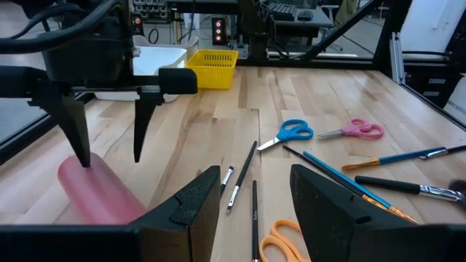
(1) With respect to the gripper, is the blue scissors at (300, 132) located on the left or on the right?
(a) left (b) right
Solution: b
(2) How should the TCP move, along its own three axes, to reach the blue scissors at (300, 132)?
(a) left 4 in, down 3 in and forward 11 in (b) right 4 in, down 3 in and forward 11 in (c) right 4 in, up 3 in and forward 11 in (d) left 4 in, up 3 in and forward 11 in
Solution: b
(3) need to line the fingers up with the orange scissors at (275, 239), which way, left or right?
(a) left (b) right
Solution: b
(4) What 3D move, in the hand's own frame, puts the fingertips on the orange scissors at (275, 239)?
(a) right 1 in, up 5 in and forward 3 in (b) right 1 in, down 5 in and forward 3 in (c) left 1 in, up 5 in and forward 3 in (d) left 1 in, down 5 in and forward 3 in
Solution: b
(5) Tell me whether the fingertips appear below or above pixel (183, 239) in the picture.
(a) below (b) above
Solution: b
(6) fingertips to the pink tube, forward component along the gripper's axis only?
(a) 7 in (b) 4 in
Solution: b
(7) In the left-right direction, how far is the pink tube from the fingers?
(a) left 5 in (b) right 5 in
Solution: a
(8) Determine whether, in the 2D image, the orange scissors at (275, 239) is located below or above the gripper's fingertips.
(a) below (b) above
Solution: a
